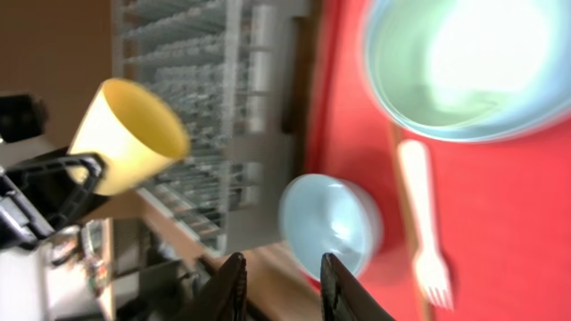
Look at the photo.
### I need the length of the thin pale handle @ (413, 151). In centimetres, please. Round it.
10 cm

### need distance the red tray @ (502, 181) to the rack @ (205, 49)
In centimetres, please. Round it.
46 cm

### Out of the thin pale handle @ (413, 151) and the rack @ (205, 49), which is closer in?
The thin pale handle

